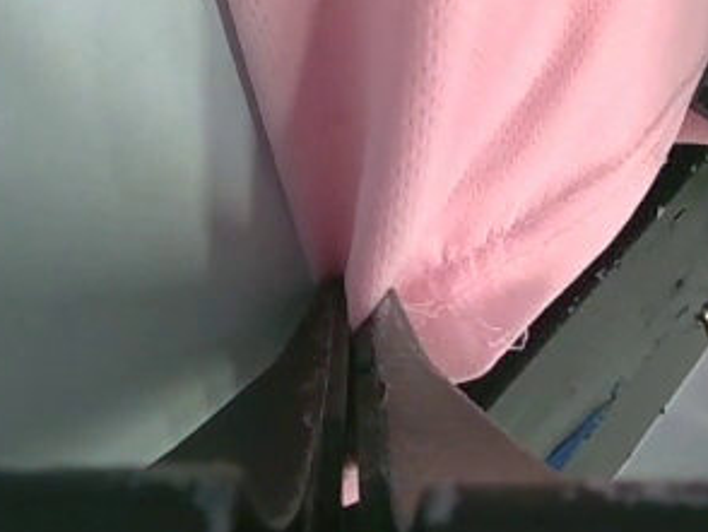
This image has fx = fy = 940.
The distance of the surface at (30, 104) from the surface at (164, 355) is about 4.5 cm.
The distance of the surface at (526, 523) from the surface at (205, 58) is about 8.7 cm.
The distance of the surface at (191, 54) from the surface at (557, 193) is about 9.2 cm.
Looking at the surface at (30, 104) and the surface at (526, 523), the one further back is the surface at (30, 104).
In terms of distance to the camera, between the surface at (557, 193) and the surface at (164, 355) the larger belongs to the surface at (557, 193).
The camera sees the surface at (388, 362) at a depth of 10.8 cm.
The z-distance from the camera to the surface at (205, 58) is 11.1 cm.
